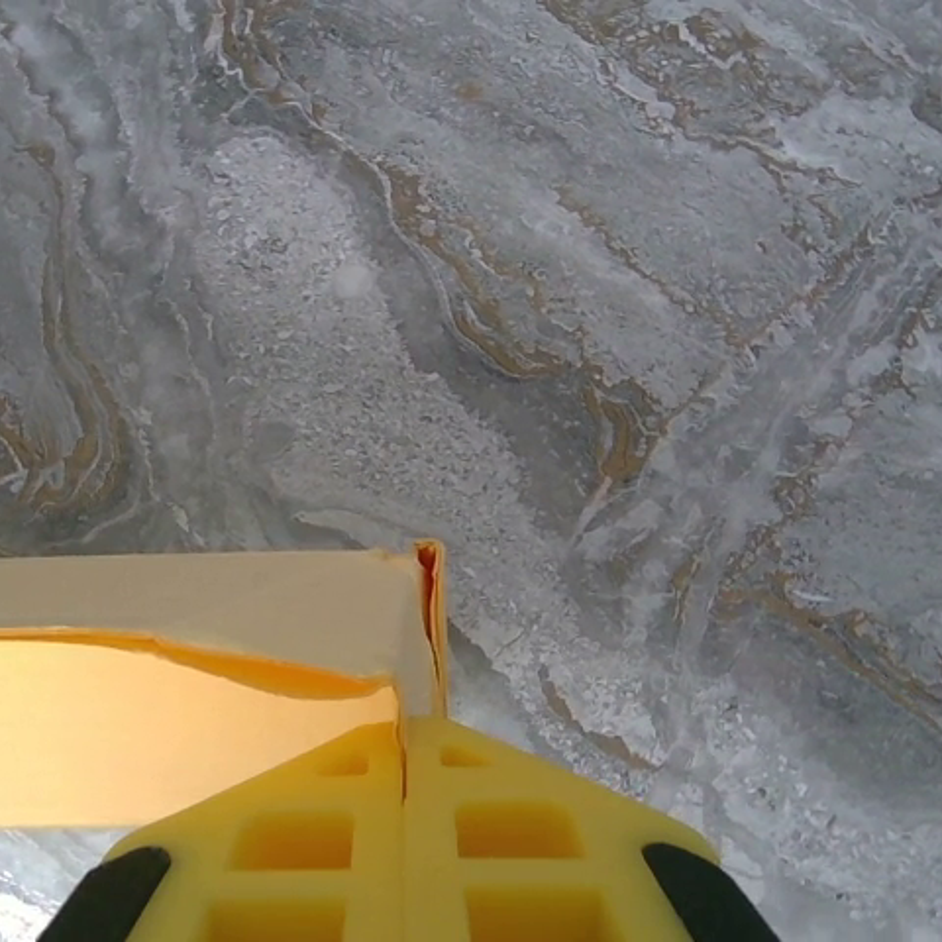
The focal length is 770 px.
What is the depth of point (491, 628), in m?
0.213
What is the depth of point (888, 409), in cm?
21.9
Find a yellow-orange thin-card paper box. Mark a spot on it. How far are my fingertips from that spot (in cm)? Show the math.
Where the fingertips would meet: pixel (403, 762), depth ≈ 9.3 cm
Yellow-orange thin-card paper box: pixel (89, 691), depth ≈ 9.9 cm
Forward = object depth - fingertip depth = 9.9 - 9.3 = 0.6 cm
Right of the fingertips ≈ -4.1 cm
Down from the fingertips ≈ -0.7 cm
Distance = √(forward² + right² + down²) = √(0.6² + (-4.1)² + (-0.7)²) = 4.2 cm
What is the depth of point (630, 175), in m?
0.238
